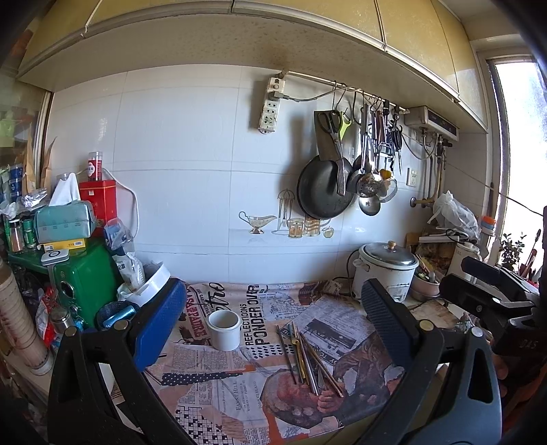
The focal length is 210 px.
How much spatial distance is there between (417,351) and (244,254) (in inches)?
28.71

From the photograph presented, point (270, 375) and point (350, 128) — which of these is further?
point (350, 128)

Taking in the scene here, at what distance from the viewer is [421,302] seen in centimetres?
72.1

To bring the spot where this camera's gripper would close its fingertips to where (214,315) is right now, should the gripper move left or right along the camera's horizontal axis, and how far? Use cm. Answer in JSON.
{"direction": "left", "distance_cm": 16.5}

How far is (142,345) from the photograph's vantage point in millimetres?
62

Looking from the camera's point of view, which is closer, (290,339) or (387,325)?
(387,325)

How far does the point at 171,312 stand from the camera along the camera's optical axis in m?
0.091

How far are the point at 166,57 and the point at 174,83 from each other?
108mm

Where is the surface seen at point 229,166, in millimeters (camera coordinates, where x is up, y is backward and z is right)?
(180, -677, -150)

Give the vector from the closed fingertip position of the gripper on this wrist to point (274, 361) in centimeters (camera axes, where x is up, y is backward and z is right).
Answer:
(-34.5, -34.6, 0.0)

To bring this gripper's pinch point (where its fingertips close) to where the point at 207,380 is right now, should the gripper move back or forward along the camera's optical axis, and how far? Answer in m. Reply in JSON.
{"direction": "forward", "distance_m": 0.254}

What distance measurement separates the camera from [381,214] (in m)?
0.869

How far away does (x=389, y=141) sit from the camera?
0.690 metres

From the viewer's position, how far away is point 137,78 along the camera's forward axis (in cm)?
51.2

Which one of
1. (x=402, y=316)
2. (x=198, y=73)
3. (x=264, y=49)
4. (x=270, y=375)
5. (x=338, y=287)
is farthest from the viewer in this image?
(x=338, y=287)

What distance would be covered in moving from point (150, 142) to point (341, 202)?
2.324 feet

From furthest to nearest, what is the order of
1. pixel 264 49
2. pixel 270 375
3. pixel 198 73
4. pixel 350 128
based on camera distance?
pixel 350 128 → pixel 198 73 → pixel 264 49 → pixel 270 375

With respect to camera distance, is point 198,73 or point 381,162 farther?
point 381,162

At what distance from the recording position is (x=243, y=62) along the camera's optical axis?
569mm

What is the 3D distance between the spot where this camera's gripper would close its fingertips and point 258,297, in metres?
0.709

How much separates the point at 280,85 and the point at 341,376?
897mm

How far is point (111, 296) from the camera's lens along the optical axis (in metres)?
0.491

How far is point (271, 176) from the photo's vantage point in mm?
717

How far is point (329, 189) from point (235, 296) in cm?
52.6

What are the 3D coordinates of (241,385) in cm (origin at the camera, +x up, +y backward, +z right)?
(-39.4, -38.6, -7.9)

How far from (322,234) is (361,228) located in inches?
7.62

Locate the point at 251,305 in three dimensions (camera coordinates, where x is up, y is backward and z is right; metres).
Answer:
(-0.313, -0.731, -0.085)
